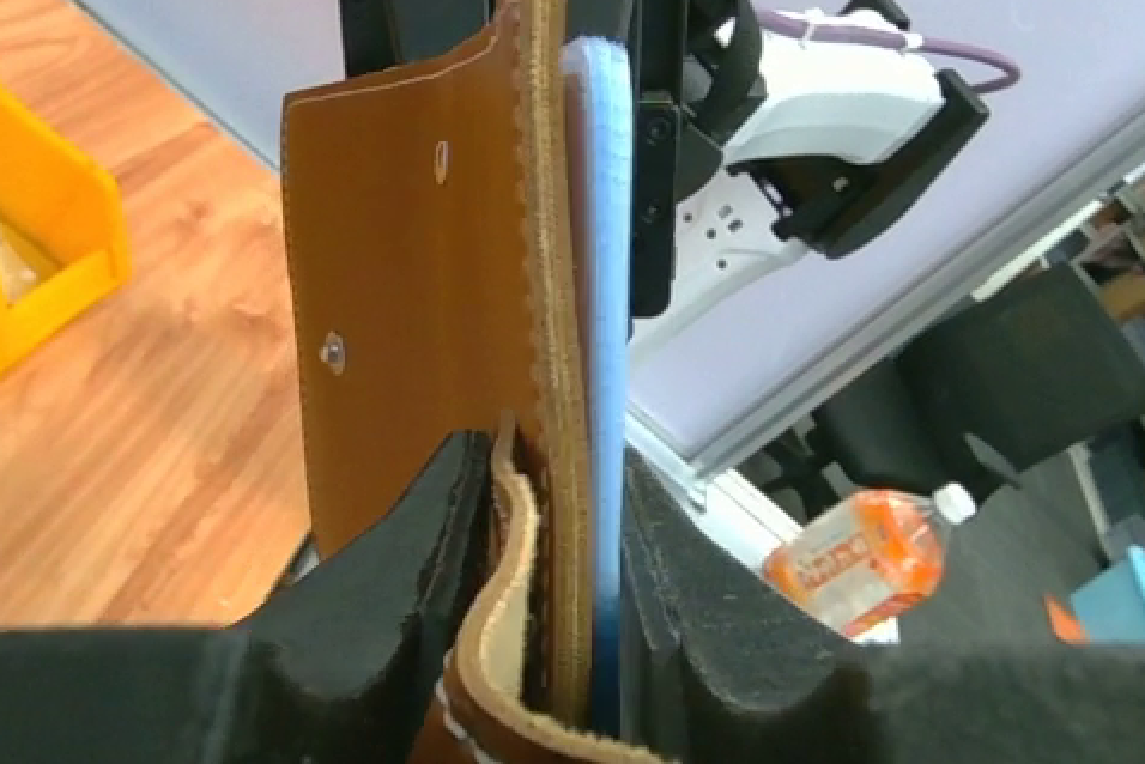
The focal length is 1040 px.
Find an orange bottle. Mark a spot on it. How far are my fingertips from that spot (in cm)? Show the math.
Where the fingertips would meet: at (552, 444), depth ≈ 14.9 cm
Orange bottle: at (853, 568), depth ≈ 89.6 cm
Forward = object depth − fingertip depth = 89.6 − 14.9 = 74.7 cm
Right of the fingertips ≈ 25.8 cm
Down from the fingertips ≈ 20.2 cm
Total distance = √(forward² + right² + down²) = √(74.7² + 25.8² + 20.2²) = 81.6 cm
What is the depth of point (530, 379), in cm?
11.7
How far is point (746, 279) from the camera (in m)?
0.598
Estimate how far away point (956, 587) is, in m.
3.403
